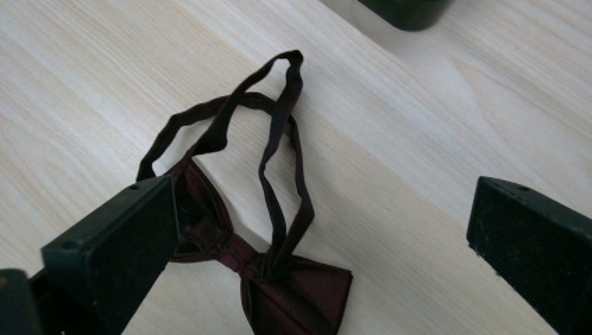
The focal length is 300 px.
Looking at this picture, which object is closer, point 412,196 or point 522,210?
point 522,210

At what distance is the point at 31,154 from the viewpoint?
0.18 m

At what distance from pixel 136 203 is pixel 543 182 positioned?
0.619ft

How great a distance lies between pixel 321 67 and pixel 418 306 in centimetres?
14.0

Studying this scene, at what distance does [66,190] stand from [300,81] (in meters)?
0.15

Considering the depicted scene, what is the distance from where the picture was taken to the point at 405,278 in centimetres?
16.0

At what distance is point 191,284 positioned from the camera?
169mm

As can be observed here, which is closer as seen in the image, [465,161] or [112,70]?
[465,161]

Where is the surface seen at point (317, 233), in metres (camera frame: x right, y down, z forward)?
(0.012, 0.036, 0.165)

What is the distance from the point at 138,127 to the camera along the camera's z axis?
180 mm

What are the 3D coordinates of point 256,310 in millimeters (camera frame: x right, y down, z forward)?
(-20, 72, 152)

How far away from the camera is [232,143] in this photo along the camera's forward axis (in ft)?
0.57

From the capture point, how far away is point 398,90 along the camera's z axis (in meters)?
0.17

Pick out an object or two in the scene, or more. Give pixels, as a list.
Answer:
- bow tie [279, 278]

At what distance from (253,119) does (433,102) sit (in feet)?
0.33

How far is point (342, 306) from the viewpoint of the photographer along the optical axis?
153 millimetres

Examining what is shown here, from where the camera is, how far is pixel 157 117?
18.0cm
